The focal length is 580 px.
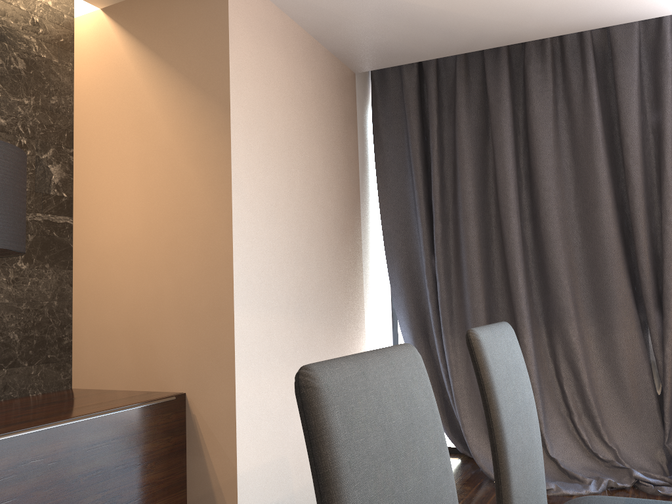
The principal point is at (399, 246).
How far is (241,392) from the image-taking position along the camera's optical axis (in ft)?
7.72

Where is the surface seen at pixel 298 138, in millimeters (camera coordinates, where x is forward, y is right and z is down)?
(2960, -515, -554)

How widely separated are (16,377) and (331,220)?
1636mm

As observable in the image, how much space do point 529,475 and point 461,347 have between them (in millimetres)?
2127

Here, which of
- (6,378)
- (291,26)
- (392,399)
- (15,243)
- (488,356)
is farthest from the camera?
(291,26)

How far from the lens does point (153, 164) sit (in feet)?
8.47

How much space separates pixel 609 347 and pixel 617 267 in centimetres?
47

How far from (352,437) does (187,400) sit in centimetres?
191

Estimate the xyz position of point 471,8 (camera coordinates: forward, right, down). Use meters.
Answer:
(2.95, 0.37, -1.22)

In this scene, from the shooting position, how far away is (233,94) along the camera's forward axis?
2451 millimetres

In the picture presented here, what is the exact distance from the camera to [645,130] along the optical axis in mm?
3420

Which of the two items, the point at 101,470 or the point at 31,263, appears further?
the point at 31,263

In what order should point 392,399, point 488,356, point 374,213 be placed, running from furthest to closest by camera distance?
1. point 374,213
2. point 488,356
3. point 392,399

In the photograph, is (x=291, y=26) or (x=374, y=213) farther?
(x=374, y=213)

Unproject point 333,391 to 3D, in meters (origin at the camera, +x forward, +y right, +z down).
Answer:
(0.74, -0.09, 0.19)

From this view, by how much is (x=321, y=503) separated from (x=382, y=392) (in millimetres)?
198

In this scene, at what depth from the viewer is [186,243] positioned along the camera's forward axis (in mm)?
2472

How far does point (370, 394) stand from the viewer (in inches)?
32.0

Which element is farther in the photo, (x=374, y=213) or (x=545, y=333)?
(x=374, y=213)

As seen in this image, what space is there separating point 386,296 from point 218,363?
5.69 feet

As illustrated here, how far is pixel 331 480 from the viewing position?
69cm

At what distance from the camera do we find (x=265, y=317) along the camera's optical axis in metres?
2.56

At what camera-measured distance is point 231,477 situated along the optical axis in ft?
7.53
